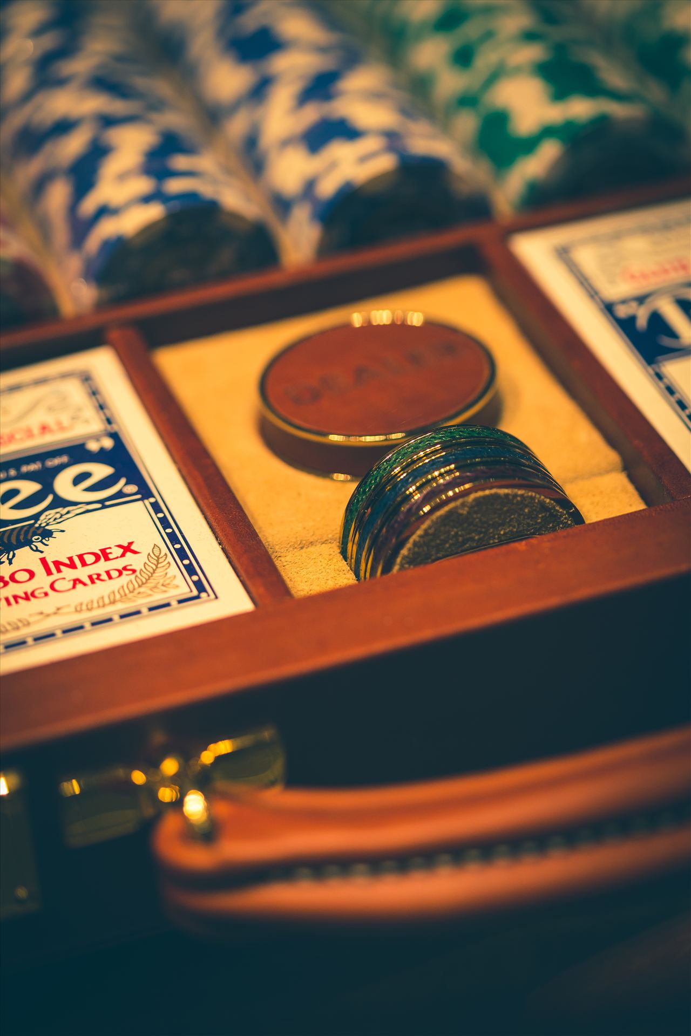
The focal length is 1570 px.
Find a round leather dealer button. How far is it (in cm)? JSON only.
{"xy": [372, 390], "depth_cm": 32.4}
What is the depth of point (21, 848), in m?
0.271
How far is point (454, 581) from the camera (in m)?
0.267
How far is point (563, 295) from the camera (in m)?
0.345
